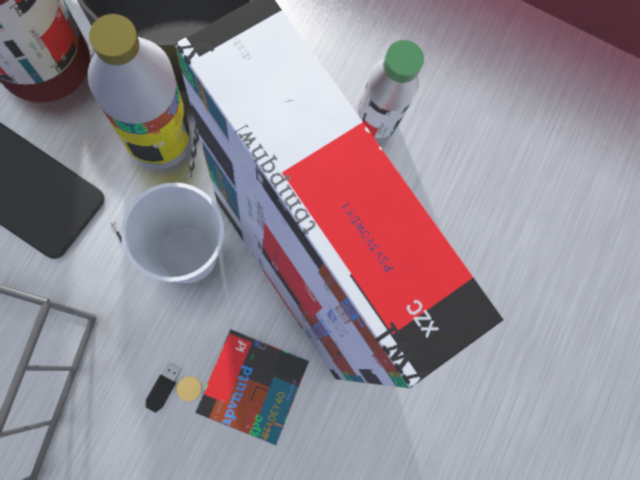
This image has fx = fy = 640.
Prompt: closest to cam between the box seen at x=252, y=387 and the cup seen at x=173, y=233?
Response: the box

Prompt: Less than 11 in from the camera: is that where the point at x=168, y=425 is? Yes or no?
Response: no

Prompt: The point at x=195, y=178 closer than the bottle seen at x=391, y=89? Yes or no?
Response: no

Prompt: Farther one, the point at x=299, y=107 or the point at x=21, y=184?
Response: the point at x=21, y=184

